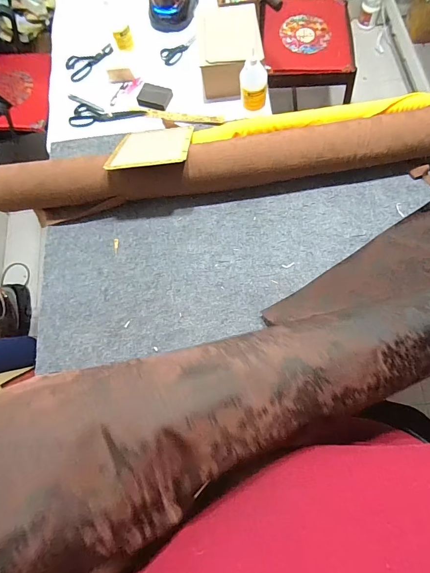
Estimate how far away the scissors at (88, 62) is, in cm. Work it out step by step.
Edges: (66, 69), (113, 50)
Physical size across the line of sight ≈ 16.9 cm
Apparent size = √((113 − 66)² + (69 − 50)²) = 51 px
Focal length ≈ 320 px
Depth = focal length × physical size / apparent size = 320 × 16.9 / 51 = 106.0 cm
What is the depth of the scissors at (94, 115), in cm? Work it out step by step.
Edges: (71, 116), (144, 115)
Physical size across the line of sight ≈ 23.4 cm
Apparent size = √((144 − 71)² + (116 − 115)²) = 73 px
Depth = focal length × physical size / apparent size = 320 × 23.4 / 73 = 102.6 cm
